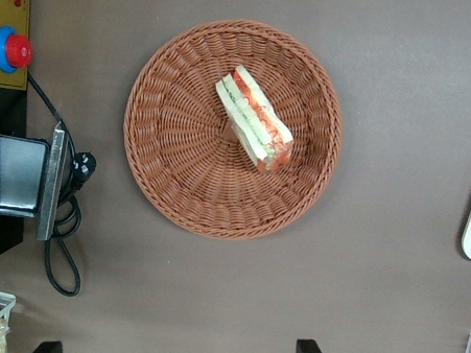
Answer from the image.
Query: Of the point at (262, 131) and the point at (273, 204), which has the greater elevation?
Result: the point at (262, 131)
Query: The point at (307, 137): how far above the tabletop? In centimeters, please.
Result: 1.7 cm
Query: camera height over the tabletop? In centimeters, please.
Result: 59.8 cm
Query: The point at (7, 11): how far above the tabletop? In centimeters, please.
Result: 6.3 cm
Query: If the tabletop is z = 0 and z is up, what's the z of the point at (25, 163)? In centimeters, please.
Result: 5.9 cm
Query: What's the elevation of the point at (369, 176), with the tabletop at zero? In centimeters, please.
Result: 0.0 cm
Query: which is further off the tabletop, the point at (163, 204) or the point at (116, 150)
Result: the point at (163, 204)
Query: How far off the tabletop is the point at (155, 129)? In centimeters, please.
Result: 2.4 cm
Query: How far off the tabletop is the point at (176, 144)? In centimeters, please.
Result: 1.8 cm
